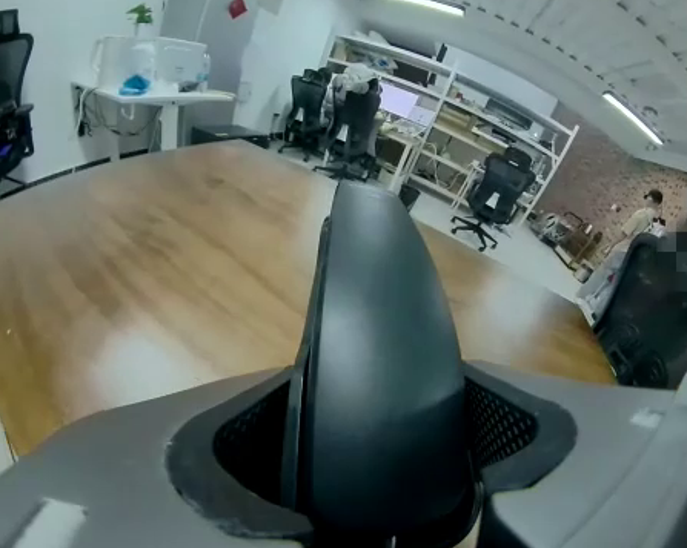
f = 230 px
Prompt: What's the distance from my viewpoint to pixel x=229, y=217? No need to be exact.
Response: Depth: 0.3 m.

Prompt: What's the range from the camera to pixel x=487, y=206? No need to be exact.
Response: Looks like 1.9 m.

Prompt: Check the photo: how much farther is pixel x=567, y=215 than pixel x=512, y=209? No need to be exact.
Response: About 1.4 m further away.

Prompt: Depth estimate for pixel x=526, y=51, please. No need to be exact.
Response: Roughly 1.6 m.

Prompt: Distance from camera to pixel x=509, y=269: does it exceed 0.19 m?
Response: Yes

